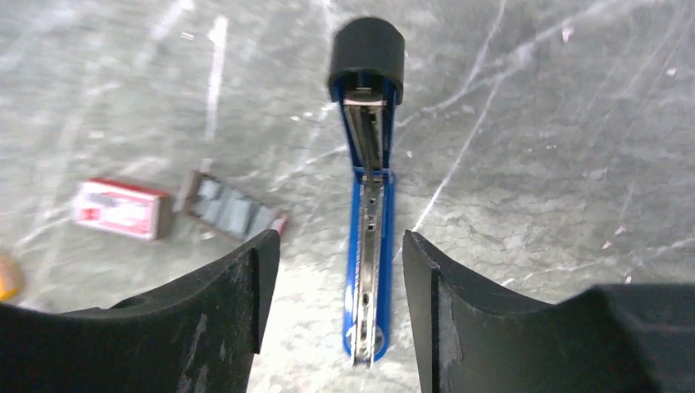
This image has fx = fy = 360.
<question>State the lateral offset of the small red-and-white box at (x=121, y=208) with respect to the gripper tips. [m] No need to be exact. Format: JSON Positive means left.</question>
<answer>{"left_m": 0.18}</answer>
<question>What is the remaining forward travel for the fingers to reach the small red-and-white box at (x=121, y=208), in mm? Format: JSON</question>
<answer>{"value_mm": 93}</answer>
